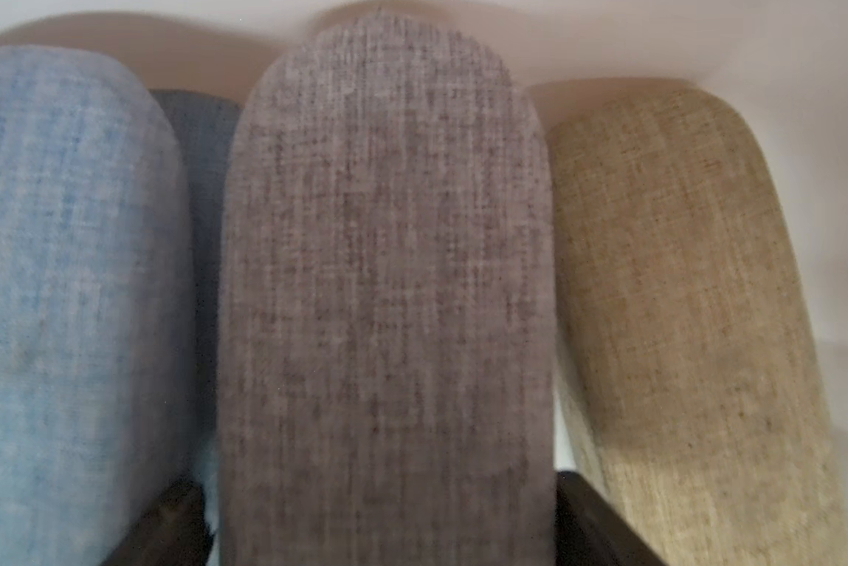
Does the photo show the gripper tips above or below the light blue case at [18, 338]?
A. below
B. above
A. below
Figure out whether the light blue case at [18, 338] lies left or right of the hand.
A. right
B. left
B. left
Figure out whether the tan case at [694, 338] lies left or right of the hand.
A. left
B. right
B. right
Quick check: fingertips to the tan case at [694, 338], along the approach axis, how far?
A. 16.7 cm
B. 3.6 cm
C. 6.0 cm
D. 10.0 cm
B. 3.6 cm
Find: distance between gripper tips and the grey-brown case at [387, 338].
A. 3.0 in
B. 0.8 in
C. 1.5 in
C. 1.5 in
